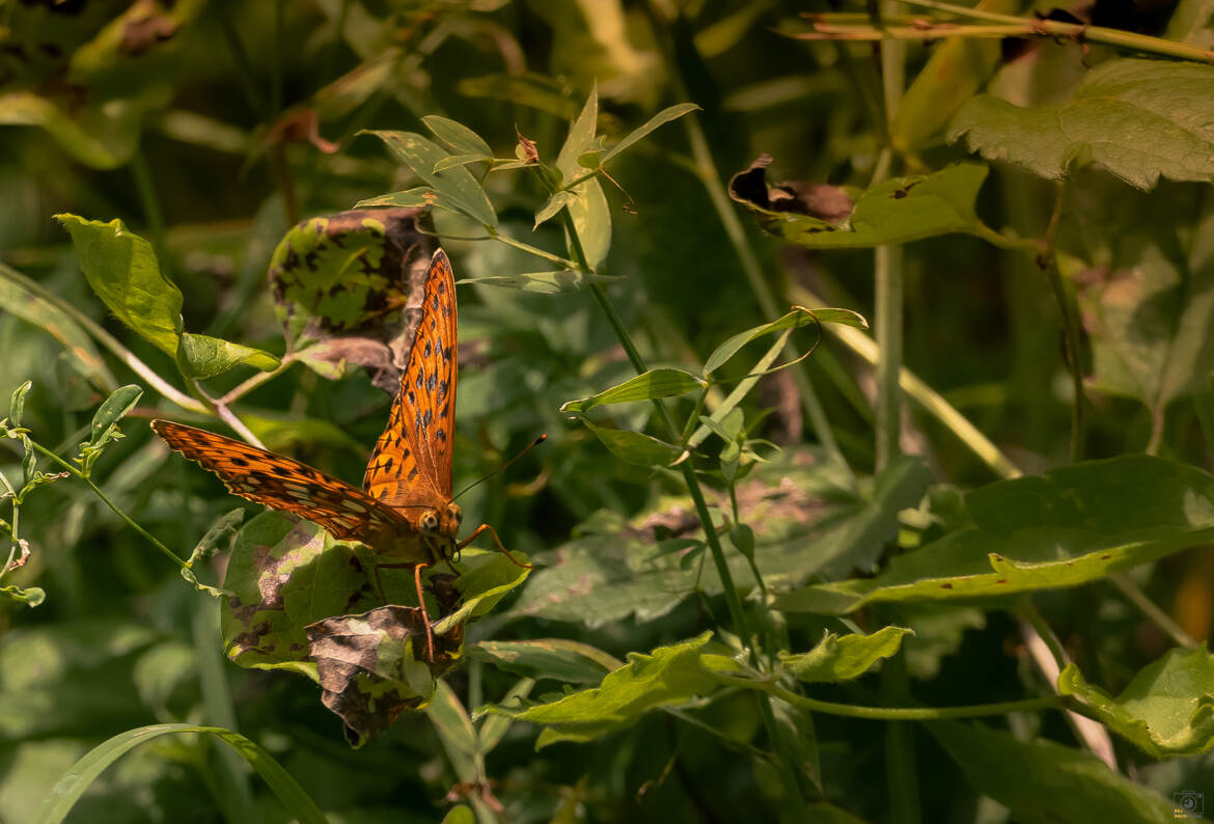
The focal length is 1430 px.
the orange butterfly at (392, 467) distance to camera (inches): 7.2
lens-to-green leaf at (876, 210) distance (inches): 7.1
